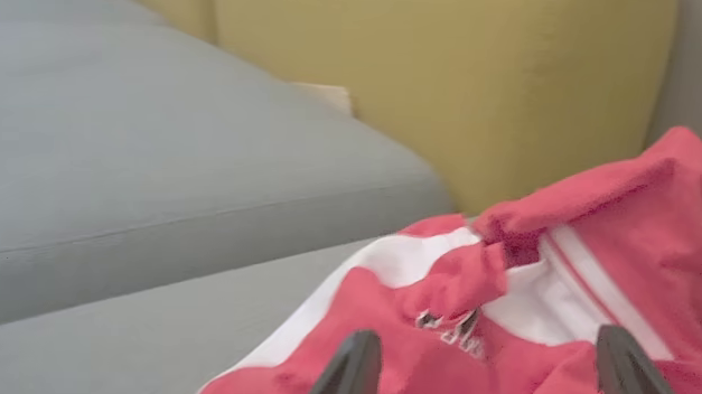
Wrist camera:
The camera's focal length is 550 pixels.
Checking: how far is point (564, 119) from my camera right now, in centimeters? 71.6 cm
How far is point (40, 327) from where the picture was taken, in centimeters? 35.0 cm
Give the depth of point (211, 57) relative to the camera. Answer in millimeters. 1202 mm
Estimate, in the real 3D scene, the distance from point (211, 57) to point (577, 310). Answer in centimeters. 108.7 cm
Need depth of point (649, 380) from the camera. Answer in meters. 0.077 m
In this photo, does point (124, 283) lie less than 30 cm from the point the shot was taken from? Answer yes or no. No
